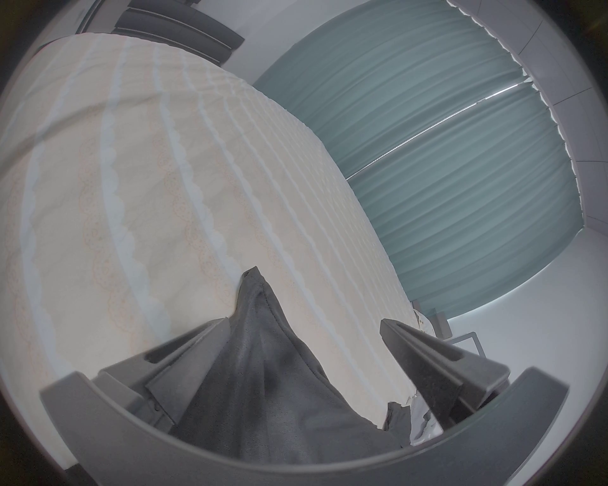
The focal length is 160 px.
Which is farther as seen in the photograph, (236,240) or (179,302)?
(236,240)

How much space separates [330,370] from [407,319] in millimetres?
765

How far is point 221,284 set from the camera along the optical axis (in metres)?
0.13

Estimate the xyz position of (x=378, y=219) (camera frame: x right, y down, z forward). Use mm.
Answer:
(621, -197, 1288)

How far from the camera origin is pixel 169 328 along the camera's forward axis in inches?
3.31

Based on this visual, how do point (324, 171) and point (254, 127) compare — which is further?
point (324, 171)

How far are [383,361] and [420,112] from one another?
4.986 ft

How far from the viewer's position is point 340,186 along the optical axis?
0.75 meters

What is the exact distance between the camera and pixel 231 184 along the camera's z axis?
0.19 meters

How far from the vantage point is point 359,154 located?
1201 millimetres

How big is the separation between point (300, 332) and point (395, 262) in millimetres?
1408

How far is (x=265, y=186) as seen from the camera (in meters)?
0.25

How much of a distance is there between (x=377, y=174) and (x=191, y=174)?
52.82 inches

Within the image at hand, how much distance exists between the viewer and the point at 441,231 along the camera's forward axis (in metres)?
1.05

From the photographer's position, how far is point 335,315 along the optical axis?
0.808 feet

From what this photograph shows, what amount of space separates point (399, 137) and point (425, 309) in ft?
5.14

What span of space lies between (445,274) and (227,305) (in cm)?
164.1

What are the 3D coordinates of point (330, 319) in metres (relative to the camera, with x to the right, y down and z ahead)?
(0.040, 0.114, 0.231)

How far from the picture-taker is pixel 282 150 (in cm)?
38.1

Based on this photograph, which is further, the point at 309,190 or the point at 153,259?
the point at 309,190

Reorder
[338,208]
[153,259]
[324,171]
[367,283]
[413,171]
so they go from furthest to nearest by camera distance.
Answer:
[413,171], [324,171], [338,208], [367,283], [153,259]

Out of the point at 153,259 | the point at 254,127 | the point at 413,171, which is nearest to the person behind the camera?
the point at 153,259

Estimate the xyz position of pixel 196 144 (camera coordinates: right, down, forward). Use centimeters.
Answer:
(-13.6, -12.6, 16.7)
